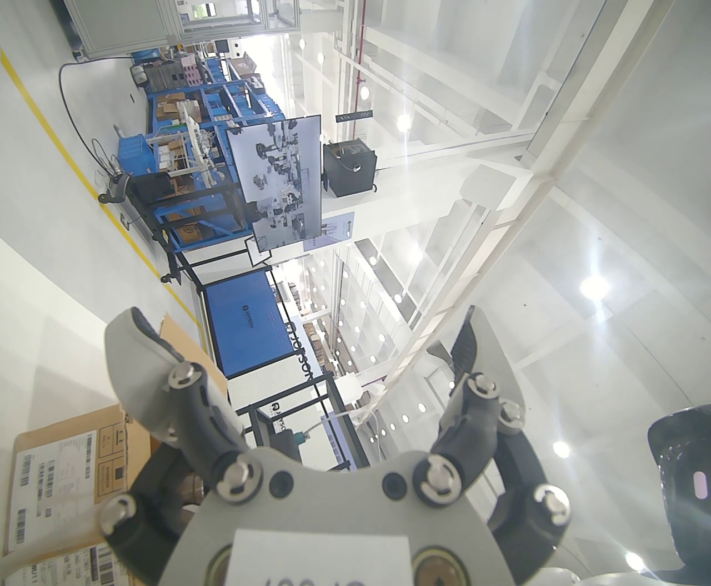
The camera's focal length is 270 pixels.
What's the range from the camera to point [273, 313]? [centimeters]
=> About 367.1 cm
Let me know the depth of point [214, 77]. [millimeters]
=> About 4329 mm
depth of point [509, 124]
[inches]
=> About 155.6 in
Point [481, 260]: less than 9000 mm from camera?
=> Yes
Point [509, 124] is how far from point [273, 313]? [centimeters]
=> About 459.8 cm
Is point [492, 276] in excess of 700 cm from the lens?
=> No
